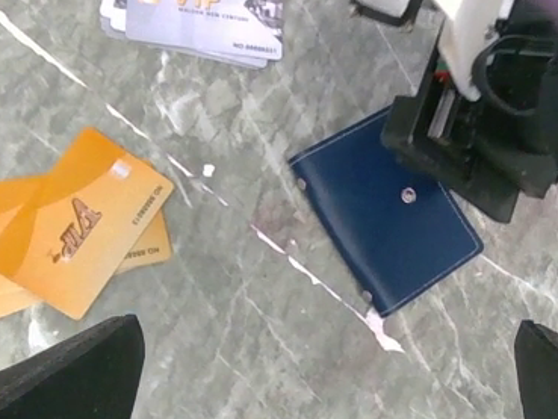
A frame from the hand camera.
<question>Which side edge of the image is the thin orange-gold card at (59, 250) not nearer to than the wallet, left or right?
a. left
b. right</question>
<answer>b.</answer>
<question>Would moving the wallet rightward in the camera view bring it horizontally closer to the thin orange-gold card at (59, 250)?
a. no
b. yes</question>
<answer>a.</answer>
